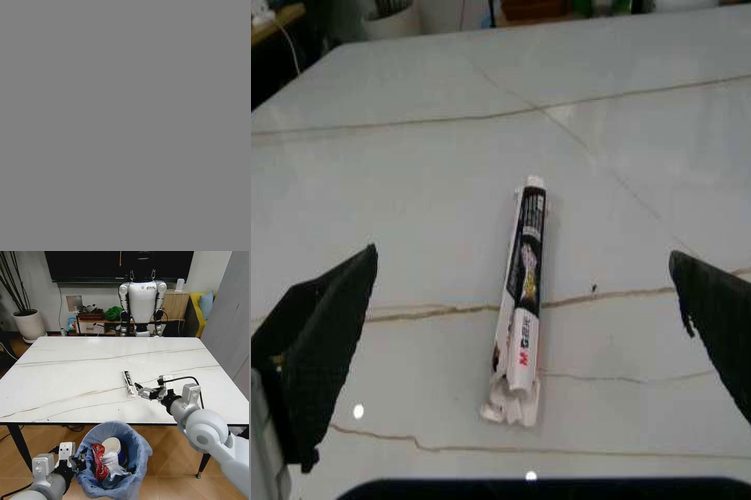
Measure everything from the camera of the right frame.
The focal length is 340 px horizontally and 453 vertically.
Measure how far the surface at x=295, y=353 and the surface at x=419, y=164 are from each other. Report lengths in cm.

Looks like 42.0 centimeters.

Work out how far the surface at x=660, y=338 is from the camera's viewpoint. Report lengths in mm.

Its depth is about 260 millimeters.

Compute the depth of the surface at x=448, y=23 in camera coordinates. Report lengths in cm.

Roughly 242.0 centimeters from the viewpoint.

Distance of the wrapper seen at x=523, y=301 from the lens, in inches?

Roughly 10.4 inches.

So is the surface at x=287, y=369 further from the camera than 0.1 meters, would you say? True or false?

false

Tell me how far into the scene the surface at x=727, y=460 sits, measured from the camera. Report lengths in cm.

20.7 centimeters, roughly.

